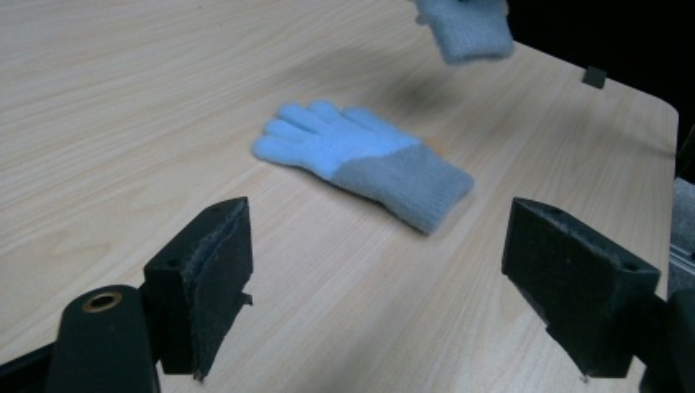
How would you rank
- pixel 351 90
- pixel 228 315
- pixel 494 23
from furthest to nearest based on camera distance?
pixel 351 90, pixel 494 23, pixel 228 315

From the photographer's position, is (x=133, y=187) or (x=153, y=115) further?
(x=153, y=115)

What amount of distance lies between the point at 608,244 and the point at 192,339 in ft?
0.273

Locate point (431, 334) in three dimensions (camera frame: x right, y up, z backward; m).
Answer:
(0.038, -0.062, -0.160)

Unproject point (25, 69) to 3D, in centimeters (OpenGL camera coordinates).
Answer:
(-22.5, 8.9, -24.7)

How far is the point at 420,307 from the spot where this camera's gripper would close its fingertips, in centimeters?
7.5

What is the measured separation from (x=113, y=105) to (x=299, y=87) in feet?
0.422

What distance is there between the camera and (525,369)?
155 mm

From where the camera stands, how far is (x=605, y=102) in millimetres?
339

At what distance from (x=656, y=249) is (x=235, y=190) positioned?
255mm

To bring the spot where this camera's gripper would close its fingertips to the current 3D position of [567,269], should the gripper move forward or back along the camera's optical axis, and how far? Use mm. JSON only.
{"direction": "back", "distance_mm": 37}

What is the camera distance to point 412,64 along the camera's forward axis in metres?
0.337

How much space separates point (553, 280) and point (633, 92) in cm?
39.5

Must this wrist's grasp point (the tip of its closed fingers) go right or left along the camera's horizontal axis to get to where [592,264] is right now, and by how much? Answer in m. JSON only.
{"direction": "right", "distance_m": 0.039}

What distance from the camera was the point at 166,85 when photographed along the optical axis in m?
0.258

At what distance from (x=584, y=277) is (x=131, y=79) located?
0.966ft

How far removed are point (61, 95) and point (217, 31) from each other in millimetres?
143

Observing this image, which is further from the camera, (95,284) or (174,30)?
(174,30)

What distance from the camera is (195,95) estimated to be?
25.5cm

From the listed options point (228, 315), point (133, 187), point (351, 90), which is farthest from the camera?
point (351, 90)

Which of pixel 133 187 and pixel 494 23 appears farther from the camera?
pixel 494 23

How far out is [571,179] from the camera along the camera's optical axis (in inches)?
9.89

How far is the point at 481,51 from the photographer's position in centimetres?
21.5

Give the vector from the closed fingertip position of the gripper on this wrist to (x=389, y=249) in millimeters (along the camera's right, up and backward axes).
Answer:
(12, -21, -75)

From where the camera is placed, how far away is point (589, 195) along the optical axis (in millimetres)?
241

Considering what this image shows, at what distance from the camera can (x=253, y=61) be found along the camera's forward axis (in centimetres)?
29.9

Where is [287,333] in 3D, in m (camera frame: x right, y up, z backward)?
(-0.026, -0.058, -0.152)
